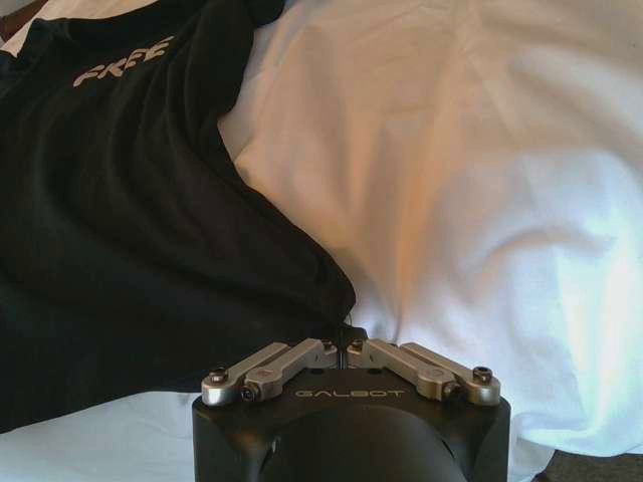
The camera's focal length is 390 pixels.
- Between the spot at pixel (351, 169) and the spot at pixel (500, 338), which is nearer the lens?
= spot at pixel (500, 338)
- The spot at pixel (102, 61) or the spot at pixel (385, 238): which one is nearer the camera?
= spot at pixel (385, 238)
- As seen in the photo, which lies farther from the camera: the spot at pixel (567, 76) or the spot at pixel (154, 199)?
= spot at pixel (154, 199)
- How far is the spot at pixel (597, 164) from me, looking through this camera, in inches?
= 8.0
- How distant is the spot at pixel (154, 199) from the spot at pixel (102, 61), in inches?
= 14.0
